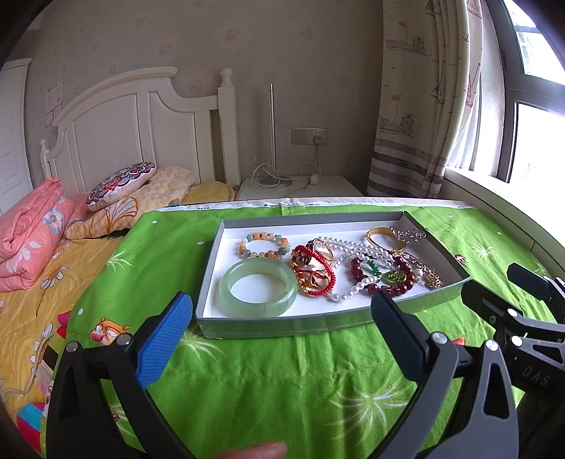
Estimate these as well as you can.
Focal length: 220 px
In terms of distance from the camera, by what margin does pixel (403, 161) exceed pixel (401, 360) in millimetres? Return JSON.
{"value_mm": 653}
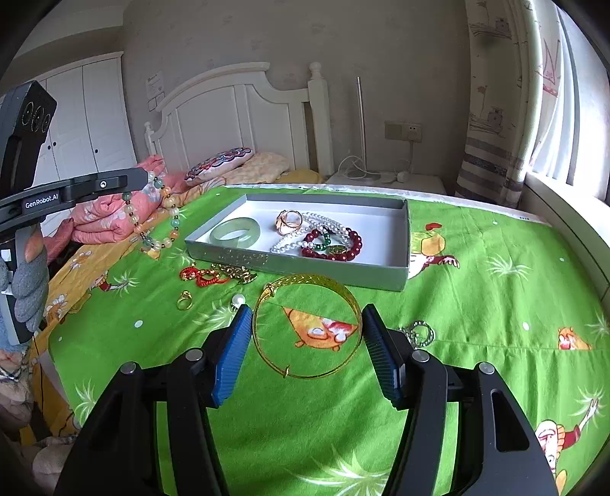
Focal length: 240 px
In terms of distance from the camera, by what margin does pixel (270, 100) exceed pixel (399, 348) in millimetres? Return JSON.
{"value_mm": 937}
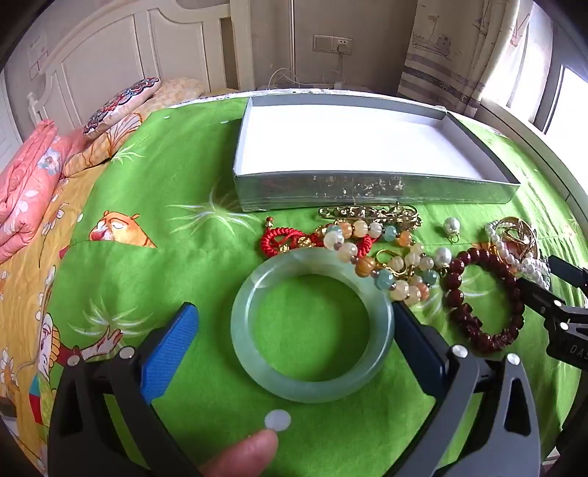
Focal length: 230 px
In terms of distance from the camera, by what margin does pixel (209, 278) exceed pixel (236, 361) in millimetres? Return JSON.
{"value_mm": 26}
